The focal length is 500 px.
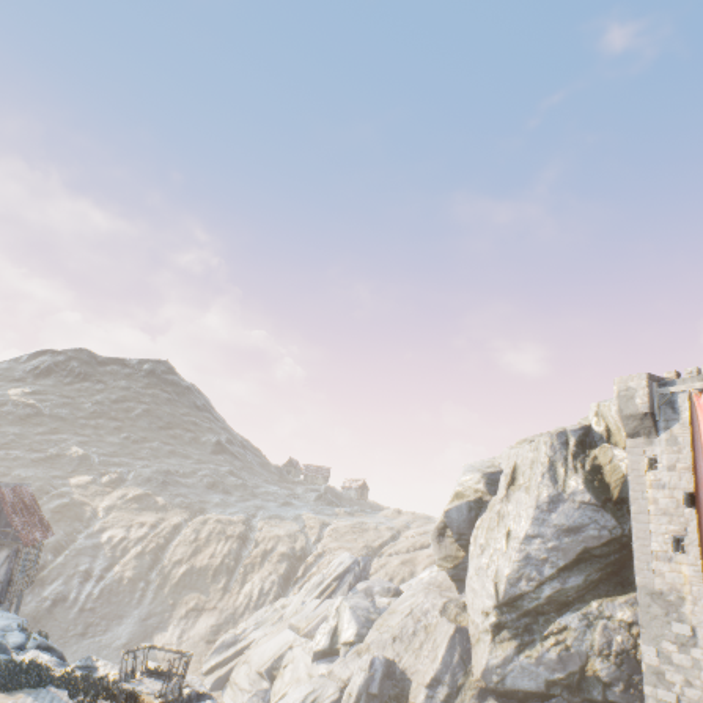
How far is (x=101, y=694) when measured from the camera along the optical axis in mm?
15721

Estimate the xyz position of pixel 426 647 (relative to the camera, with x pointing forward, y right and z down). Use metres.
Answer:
(32.90, 4.60, 19.06)

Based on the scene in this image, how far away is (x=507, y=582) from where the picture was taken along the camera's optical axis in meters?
28.3

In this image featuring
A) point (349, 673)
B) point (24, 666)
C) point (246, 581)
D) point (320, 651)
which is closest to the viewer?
point (24, 666)

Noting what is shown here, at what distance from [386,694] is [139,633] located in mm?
26967

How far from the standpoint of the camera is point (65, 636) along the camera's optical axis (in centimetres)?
4270

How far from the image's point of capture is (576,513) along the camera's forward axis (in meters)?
27.7

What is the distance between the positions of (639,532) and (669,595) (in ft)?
8.55

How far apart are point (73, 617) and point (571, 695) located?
140 feet

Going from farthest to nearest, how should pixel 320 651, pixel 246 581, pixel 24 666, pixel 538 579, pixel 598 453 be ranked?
pixel 246 581 → pixel 320 651 → pixel 598 453 → pixel 538 579 → pixel 24 666

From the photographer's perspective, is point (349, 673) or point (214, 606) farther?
point (214, 606)

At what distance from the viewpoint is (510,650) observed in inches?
1076

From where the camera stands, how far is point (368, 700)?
30.9 m

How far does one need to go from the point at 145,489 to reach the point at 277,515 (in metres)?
21.4

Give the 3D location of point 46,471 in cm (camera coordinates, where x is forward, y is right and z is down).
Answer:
(7305, -4753, 1868)

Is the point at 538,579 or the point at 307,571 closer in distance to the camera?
the point at 538,579

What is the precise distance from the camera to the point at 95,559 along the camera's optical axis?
54044 millimetres

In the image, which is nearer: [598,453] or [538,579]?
[538,579]

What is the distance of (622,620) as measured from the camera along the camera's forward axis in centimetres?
2498

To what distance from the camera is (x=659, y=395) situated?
2484 cm

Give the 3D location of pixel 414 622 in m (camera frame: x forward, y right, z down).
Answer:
(35.48, 4.10, 18.86)

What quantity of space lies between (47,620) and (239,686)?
20.0 metres

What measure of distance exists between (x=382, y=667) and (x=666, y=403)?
22.7 m
